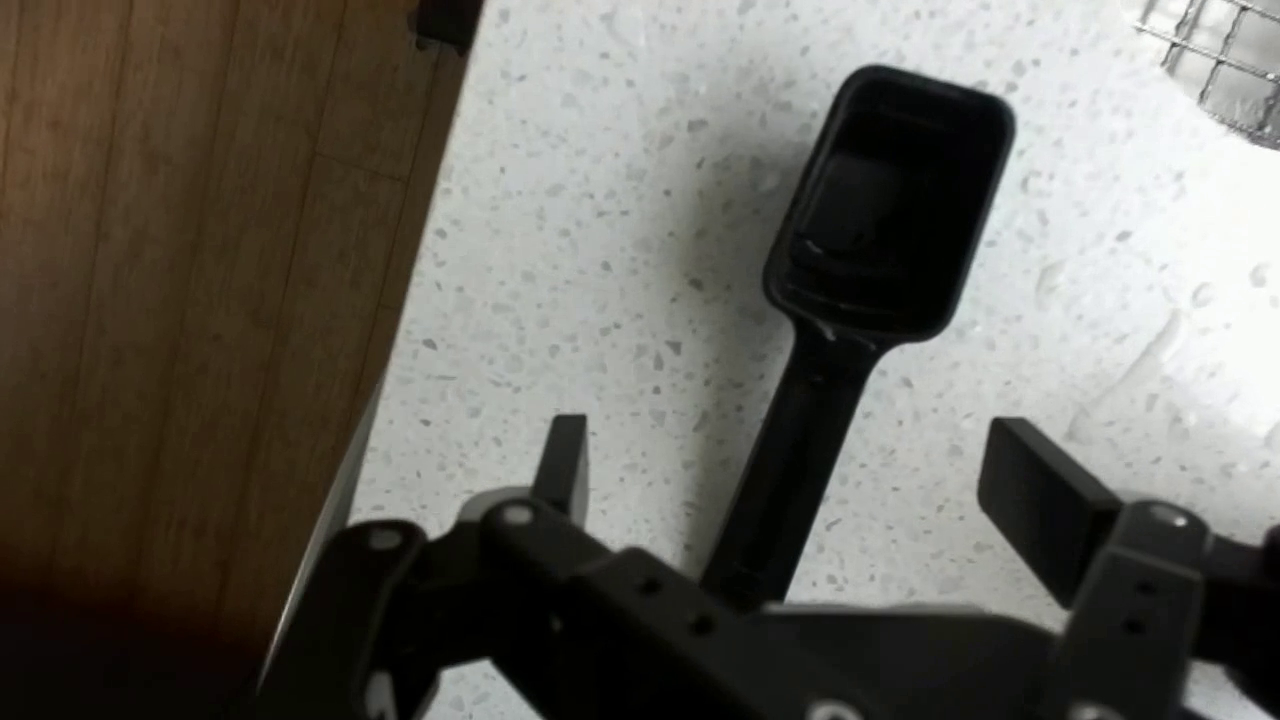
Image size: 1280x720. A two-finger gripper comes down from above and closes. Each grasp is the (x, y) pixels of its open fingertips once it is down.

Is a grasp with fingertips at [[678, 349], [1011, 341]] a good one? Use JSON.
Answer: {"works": true}

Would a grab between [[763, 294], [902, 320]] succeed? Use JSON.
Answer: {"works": false, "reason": "too_narrow"}

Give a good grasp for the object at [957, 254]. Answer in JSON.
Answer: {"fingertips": [[676, 280], [987, 334]]}

